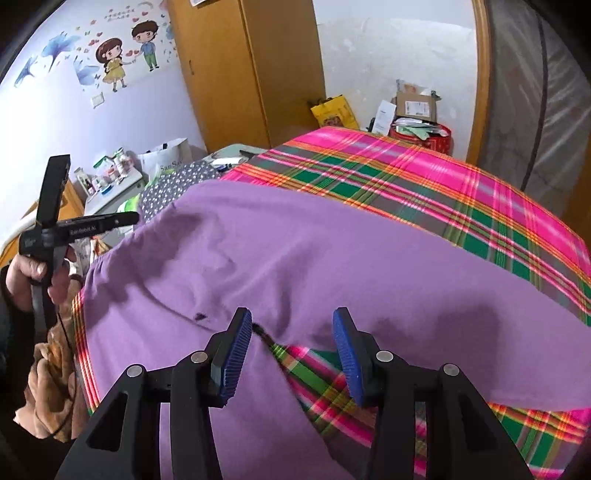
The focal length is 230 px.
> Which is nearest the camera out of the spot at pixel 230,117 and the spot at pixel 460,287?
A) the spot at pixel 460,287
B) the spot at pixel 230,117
A
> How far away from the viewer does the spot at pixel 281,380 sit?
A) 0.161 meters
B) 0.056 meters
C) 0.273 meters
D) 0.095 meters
A
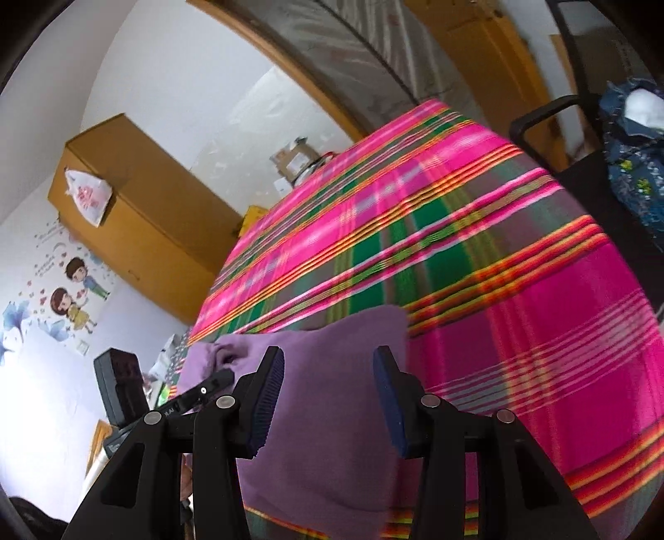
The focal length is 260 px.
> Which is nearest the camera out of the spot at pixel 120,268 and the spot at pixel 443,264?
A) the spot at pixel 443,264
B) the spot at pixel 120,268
A
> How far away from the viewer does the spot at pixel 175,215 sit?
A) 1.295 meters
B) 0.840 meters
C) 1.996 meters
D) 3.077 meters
A
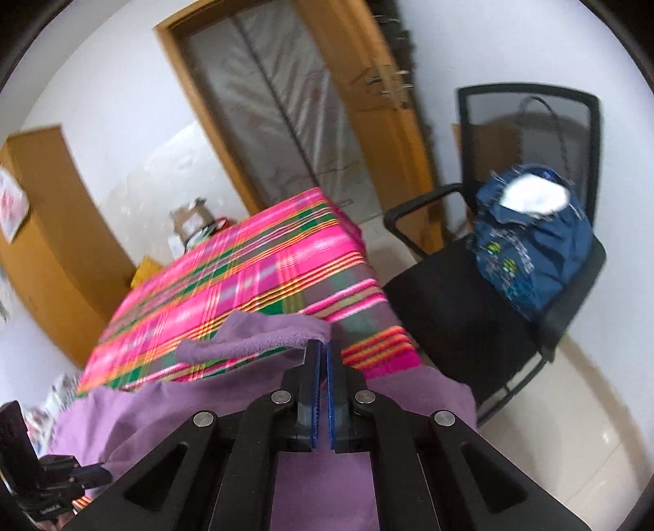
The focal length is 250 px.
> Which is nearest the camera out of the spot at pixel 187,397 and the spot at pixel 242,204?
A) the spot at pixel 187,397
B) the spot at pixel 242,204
A
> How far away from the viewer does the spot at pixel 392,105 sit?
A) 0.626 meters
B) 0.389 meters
A
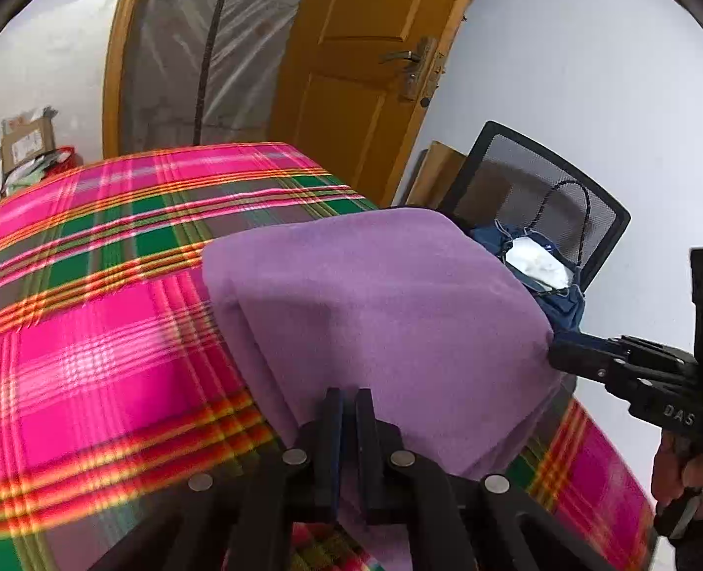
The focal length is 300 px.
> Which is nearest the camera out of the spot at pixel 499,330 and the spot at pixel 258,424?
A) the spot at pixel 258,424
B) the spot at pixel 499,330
A
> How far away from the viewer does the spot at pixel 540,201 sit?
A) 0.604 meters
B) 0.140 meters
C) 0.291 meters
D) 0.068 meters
A
